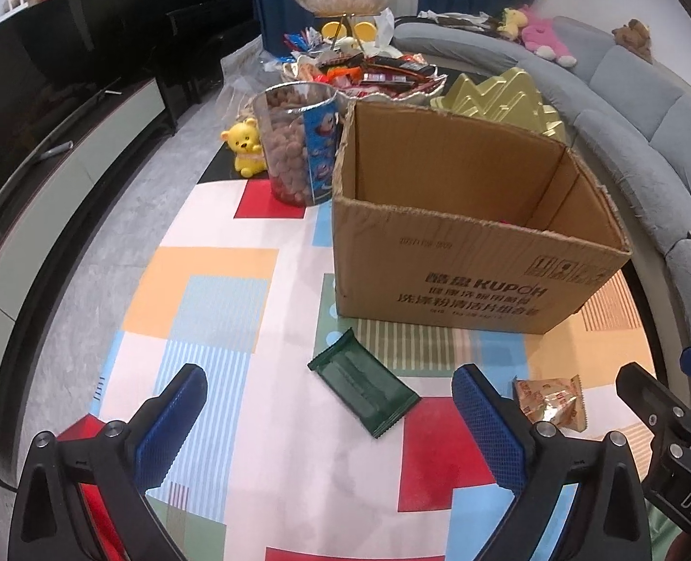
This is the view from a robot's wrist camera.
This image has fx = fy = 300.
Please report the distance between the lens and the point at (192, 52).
roughly 1295 mm
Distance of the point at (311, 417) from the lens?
roughly 238 mm
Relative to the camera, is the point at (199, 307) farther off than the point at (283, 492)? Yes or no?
yes
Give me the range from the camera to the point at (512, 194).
roughly 297 mm
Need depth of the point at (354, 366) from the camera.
roughly 255 mm
